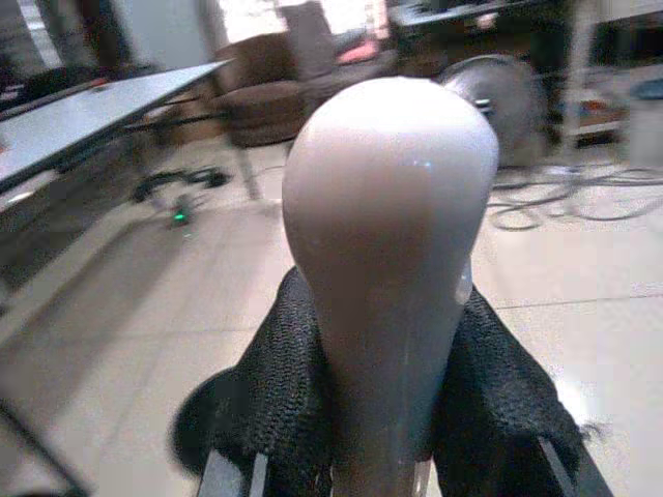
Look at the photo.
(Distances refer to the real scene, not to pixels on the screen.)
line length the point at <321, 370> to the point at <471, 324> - 24 millimeters
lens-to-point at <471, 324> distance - 65 millimeters
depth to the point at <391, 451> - 69 millimeters
